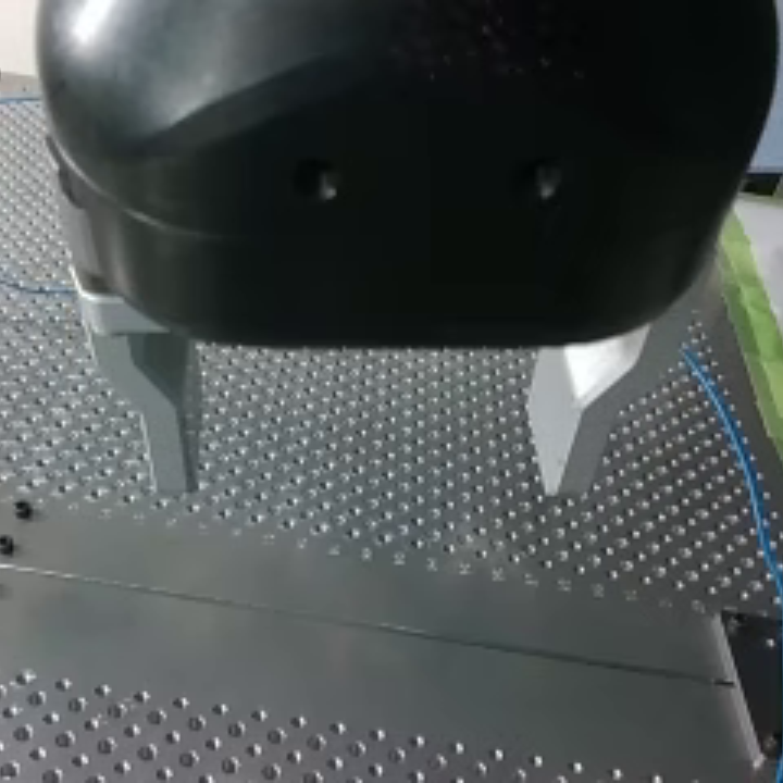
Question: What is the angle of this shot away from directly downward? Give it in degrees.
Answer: 55 deg

